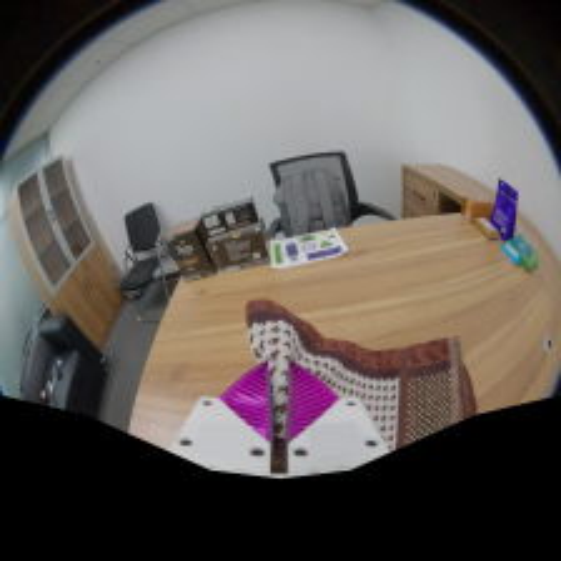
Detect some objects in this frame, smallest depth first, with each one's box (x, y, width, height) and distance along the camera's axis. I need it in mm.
1. black cardboard box: [200, 198, 58, 42]; 480 mm
2. black cardboard box: [165, 218, 50, 62]; 500 mm
3. black cardboard box: [208, 220, 60, 53]; 527 mm
4. white printed paper: [270, 228, 78, 40]; 572 mm
5. black mesh office chair: [268, 153, 128, 85]; 935 mm
6. wooden drawer cabinet: [403, 165, 85, 53]; 938 mm
7. gray backpack: [273, 168, 78, 67]; 940 mm
8. black chair: [268, 153, 128, 85]; 1063 mm
9. black chair: [120, 203, 50, 120]; 1531 mm

